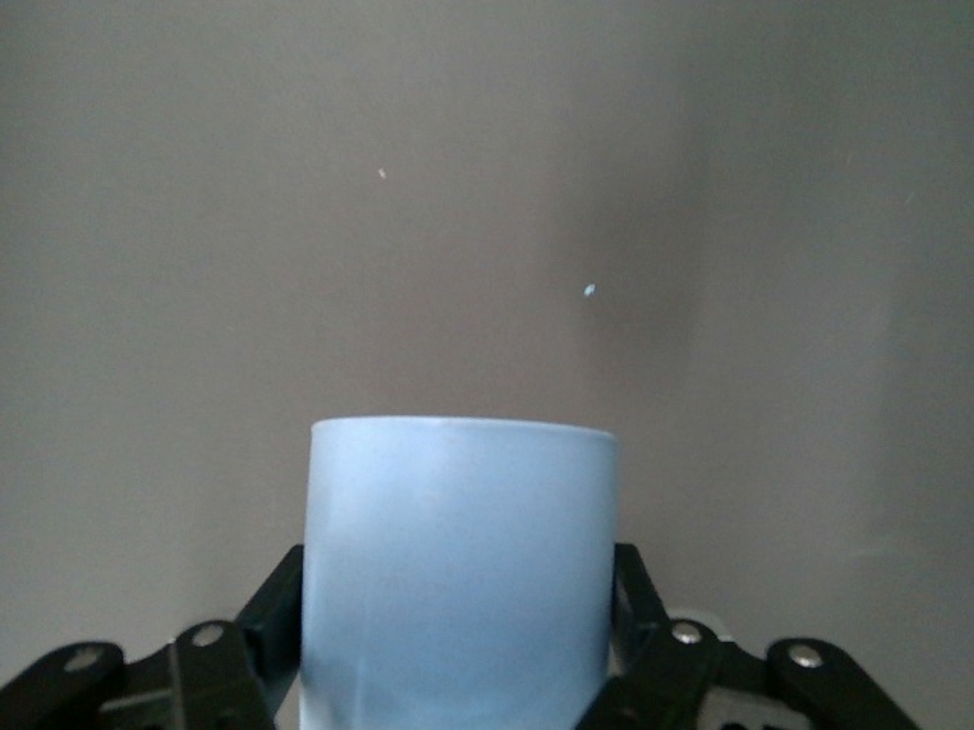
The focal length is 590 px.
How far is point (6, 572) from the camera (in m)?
0.39
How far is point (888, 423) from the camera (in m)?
0.39
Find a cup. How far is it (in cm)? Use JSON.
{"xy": [461, 533], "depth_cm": 10.1}
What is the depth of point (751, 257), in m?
0.38
